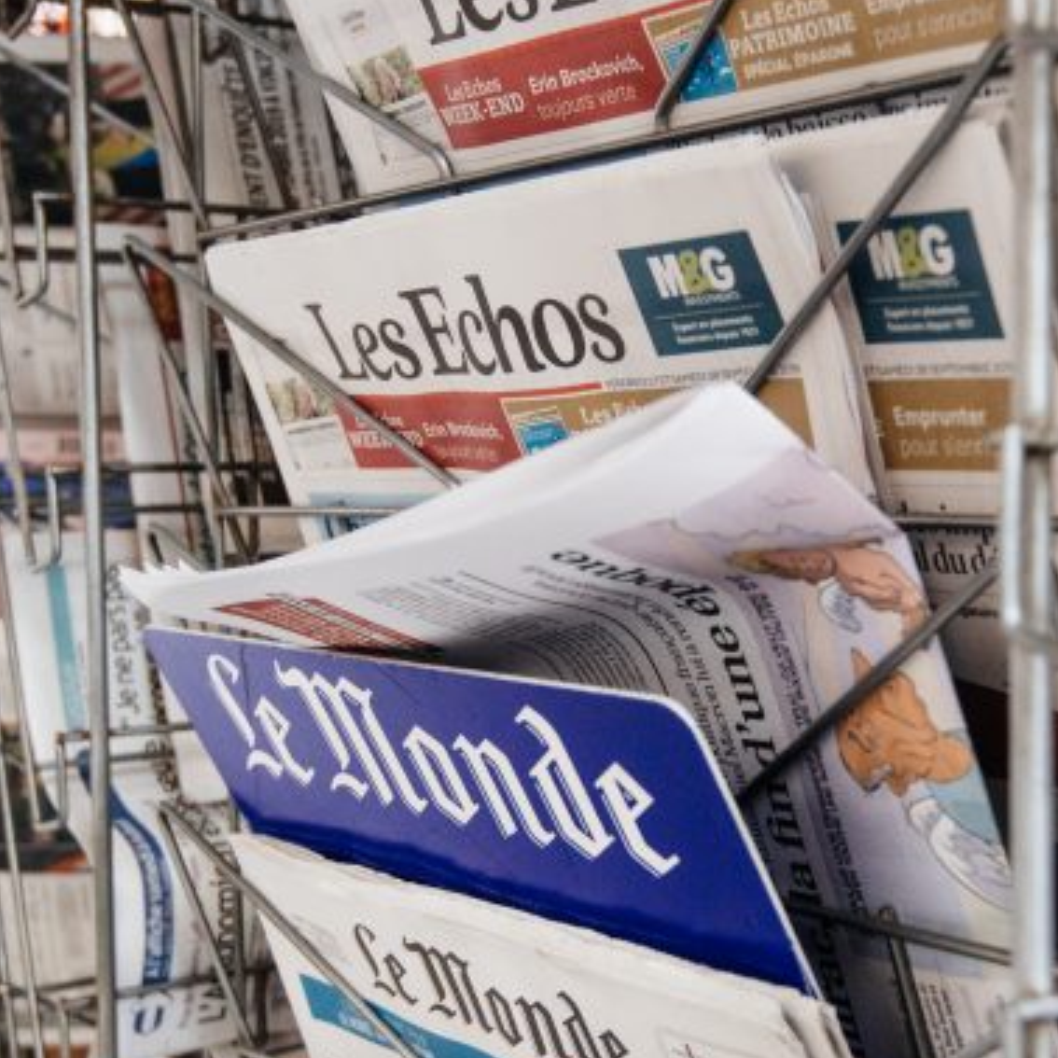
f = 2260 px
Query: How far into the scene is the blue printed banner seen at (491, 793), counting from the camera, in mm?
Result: Depth: 801 mm.
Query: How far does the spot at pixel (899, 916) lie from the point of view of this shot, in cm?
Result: I'd say 77.7 cm.
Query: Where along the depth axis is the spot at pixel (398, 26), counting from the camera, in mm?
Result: Estimated at 888 mm.
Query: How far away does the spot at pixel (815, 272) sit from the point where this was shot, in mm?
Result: Maybe 733 mm.
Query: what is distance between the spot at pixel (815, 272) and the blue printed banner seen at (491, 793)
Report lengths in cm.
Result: That's roughly 21.8 cm.
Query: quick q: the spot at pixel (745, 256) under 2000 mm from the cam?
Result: yes
